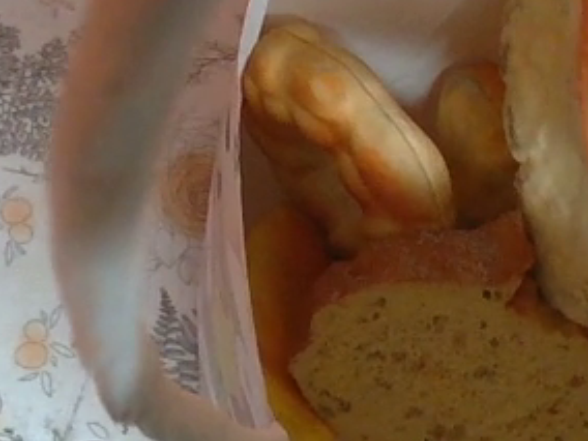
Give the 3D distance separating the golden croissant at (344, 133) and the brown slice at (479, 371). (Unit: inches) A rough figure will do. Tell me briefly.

Just about 3 inches.

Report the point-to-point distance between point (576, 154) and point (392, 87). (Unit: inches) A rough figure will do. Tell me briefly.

Roughly 3 inches.

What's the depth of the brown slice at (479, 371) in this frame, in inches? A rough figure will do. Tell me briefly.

Close to 10 inches.

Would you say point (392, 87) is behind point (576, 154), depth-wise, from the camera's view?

yes

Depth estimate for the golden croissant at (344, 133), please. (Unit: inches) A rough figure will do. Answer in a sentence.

It's about 10 inches away.

